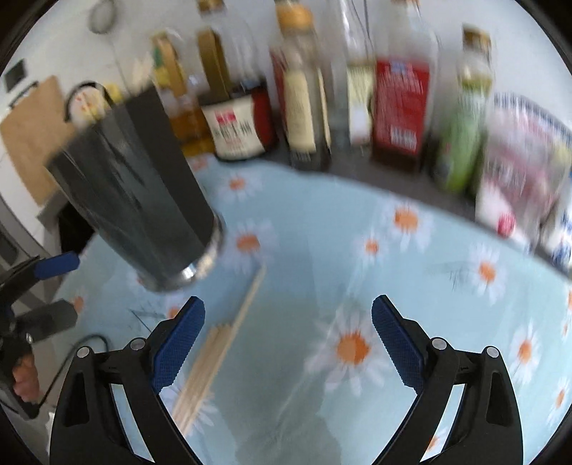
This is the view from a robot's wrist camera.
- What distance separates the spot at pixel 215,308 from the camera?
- approximately 17.5cm
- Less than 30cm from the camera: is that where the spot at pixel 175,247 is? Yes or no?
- yes
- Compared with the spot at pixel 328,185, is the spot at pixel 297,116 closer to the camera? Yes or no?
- yes
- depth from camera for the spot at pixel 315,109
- approximately 20.3cm
